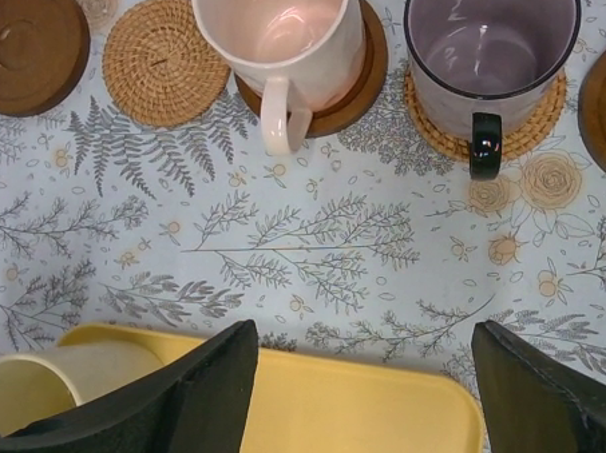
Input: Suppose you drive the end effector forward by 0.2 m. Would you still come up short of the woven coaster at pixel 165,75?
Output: Yes
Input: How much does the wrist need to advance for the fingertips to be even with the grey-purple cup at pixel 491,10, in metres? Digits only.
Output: 0.248
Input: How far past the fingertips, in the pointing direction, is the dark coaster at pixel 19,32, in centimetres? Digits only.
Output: 31.2
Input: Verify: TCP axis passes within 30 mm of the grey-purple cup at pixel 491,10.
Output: No
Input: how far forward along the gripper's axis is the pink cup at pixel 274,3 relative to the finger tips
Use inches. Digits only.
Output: 10.4
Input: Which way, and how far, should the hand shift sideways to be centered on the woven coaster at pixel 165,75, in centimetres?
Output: left: 14.8
